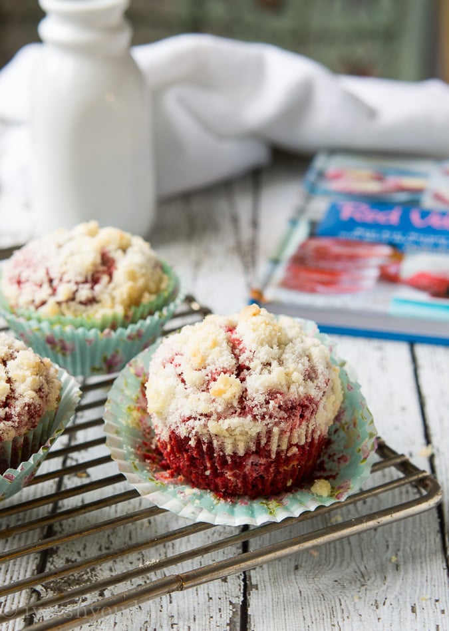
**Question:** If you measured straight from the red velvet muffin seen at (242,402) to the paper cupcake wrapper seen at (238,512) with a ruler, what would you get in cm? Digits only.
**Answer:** 4.1

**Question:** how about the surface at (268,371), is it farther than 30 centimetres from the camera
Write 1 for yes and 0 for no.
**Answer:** 1

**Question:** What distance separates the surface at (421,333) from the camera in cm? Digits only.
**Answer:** 61.2

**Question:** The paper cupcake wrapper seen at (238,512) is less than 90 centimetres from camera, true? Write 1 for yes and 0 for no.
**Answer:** 1

